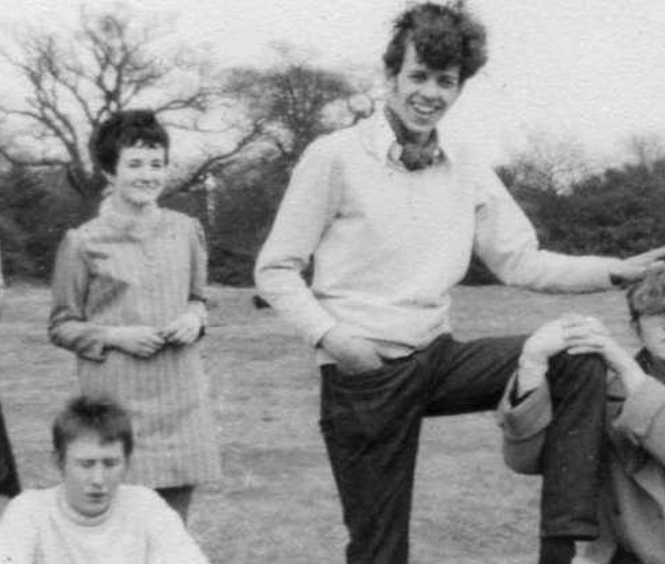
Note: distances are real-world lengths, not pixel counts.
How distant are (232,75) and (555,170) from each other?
15.0 meters

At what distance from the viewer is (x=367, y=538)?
4232 millimetres

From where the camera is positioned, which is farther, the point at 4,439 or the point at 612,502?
the point at 4,439

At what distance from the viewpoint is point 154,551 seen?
4.48 meters

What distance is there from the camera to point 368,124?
434 centimetres

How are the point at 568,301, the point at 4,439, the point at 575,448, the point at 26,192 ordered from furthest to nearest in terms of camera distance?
the point at 26,192 → the point at 568,301 → the point at 4,439 → the point at 575,448

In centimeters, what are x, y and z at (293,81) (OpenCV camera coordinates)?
(-85, -442, 3349)

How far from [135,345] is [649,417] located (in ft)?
6.38

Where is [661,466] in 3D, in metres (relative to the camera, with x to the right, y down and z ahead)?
(0.91, 0.51, 4.07)

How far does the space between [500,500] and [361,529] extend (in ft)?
17.2

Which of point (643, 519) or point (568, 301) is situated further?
point (568, 301)

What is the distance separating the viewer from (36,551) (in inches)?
175

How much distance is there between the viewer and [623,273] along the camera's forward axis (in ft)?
13.6

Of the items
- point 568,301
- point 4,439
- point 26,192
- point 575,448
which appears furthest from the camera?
point 26,192

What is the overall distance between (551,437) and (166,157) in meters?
1.98

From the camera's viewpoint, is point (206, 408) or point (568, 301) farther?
point (568, 301)

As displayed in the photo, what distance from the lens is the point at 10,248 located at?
31.8 m

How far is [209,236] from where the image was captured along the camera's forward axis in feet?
106

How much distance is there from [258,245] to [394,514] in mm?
28516

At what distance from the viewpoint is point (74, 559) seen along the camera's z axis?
174 inches

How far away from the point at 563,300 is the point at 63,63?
1354 cm

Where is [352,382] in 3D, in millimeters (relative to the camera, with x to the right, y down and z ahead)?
(55, 281, 4192)

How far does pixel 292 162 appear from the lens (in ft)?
109
